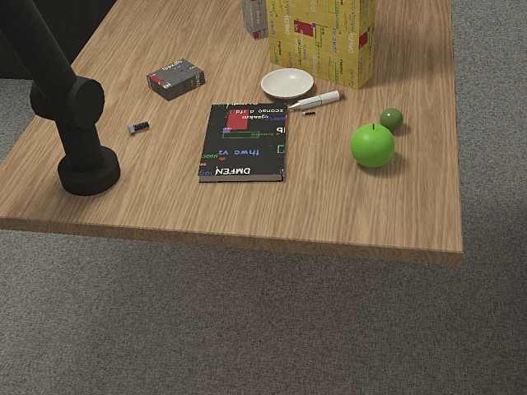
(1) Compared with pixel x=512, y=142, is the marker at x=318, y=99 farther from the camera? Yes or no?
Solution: no
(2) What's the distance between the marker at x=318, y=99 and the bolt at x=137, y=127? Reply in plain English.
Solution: A straight line from the marker at x=318, y=99 to the bolt at x=137, y=127 would be 0.32 meters long.
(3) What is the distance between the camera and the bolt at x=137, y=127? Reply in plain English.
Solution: From where the picture was taken, the bolt at x=137, y=127 is about 1.23 meters away.
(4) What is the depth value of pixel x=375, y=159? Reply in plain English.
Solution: From the lens, pixel x=375, y=159 is about 1.09 meters away.
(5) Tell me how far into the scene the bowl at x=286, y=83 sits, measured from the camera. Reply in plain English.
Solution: The estimated depth of the bowl at x=286, y=83 from the camera is 1.32 meters.
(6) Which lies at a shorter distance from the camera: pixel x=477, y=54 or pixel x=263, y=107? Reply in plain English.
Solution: Comparing pixel x=477, y=54 and pixel x=263, y=107, the smaller distance from the camera belongs to pixel x=263, y=107.
